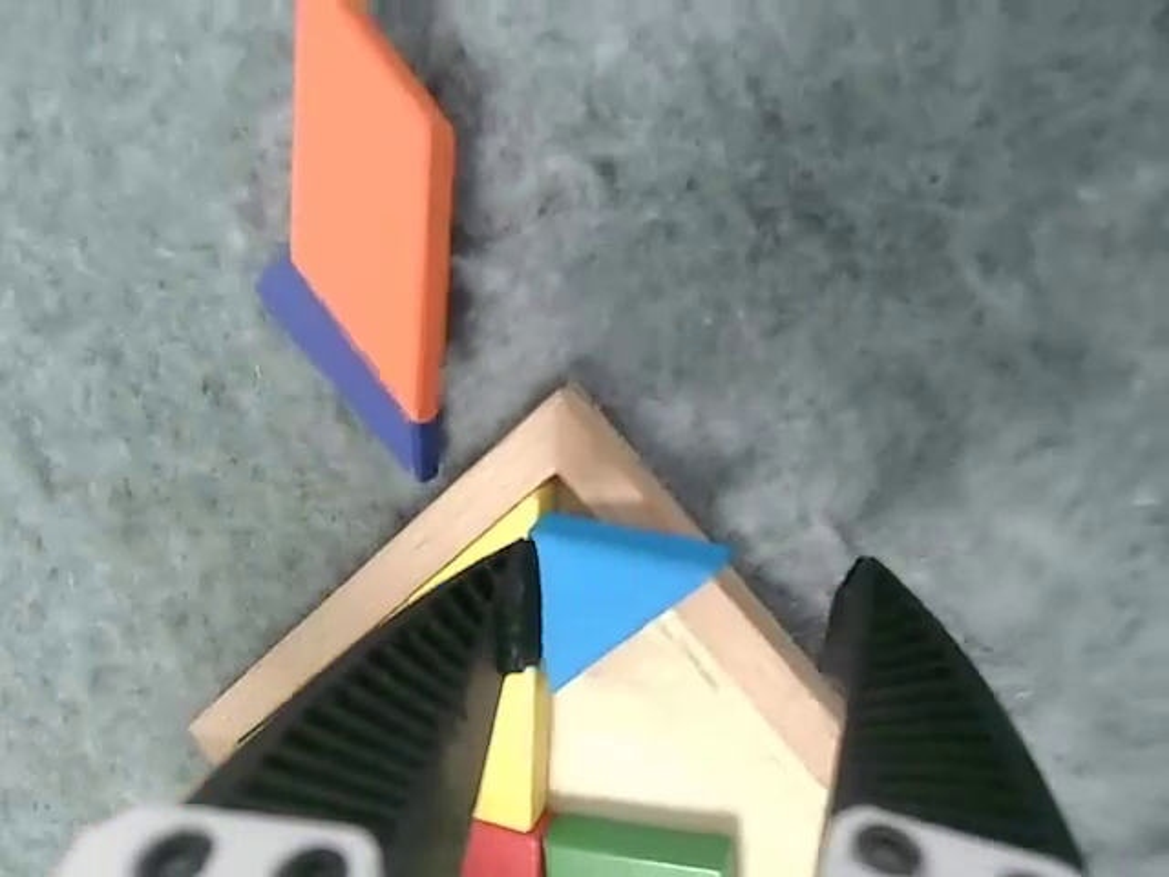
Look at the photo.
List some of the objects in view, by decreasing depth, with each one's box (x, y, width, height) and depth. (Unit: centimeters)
- yellow block: [407, 482, 150, 349], 16.4 cm
- dark blue block: [258, 247, 182, 234], 16.1 cm
- wooden puzzle tray: [190, 386, 650, 491], 15.7 cm
- orange parallelogram block: [290, 0, 165, 422], 14.0 cm
- blue triangle block: [532, 513, 197, 178], 13.8 cm

